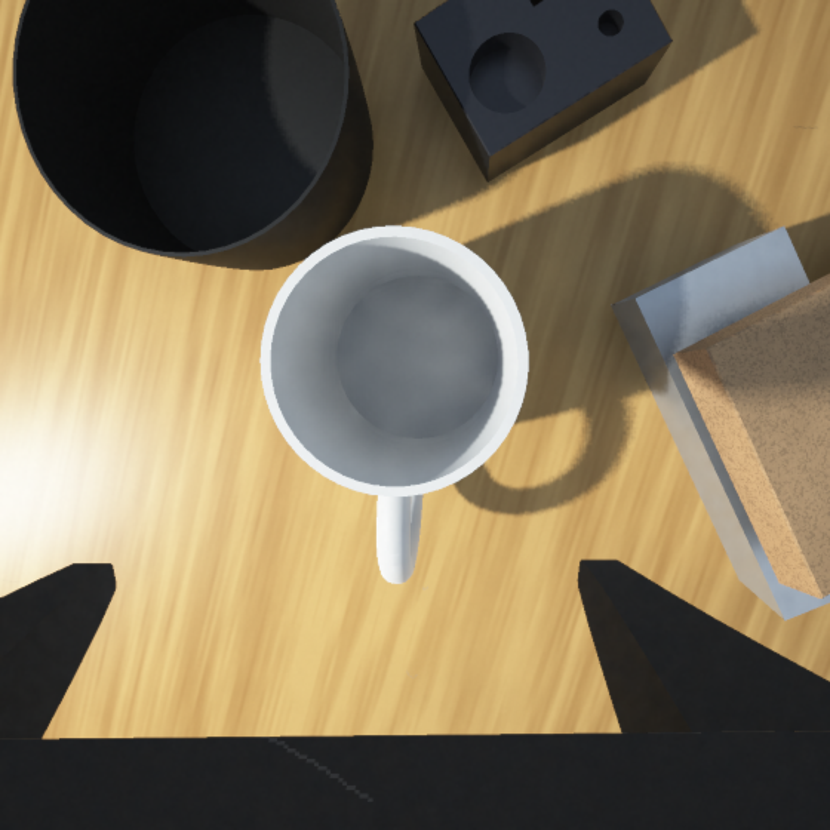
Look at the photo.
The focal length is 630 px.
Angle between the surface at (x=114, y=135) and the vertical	4°
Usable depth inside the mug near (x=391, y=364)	2.9 inches
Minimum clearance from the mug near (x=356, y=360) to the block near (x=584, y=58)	1.4 inches
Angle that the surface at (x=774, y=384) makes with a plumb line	76°
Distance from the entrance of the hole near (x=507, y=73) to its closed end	0.4 inches
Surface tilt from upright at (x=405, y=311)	90°
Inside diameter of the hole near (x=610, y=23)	0.3 inches
